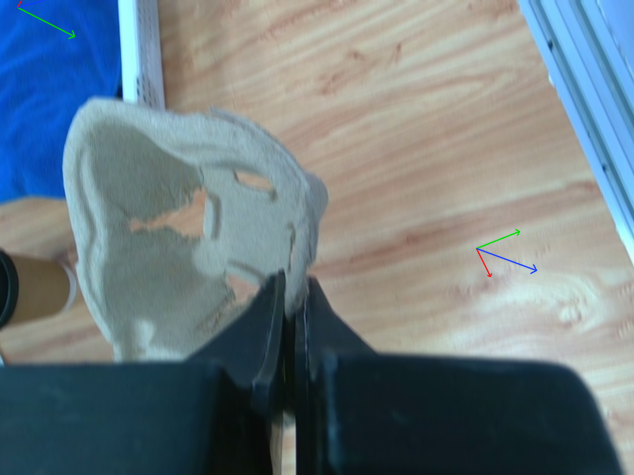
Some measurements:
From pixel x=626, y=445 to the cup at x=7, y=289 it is 537 millimeters.
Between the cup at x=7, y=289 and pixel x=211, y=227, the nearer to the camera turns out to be pixel x=211, y=227.
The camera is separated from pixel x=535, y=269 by 350 millimeters.
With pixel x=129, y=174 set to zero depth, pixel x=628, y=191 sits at 199 millimeters.
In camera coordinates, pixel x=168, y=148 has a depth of 124 millimeters.
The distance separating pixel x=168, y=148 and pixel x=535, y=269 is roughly 318 millimeters.
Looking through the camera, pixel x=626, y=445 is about 323 millimeters away.
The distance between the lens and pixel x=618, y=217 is 341 millimeters.
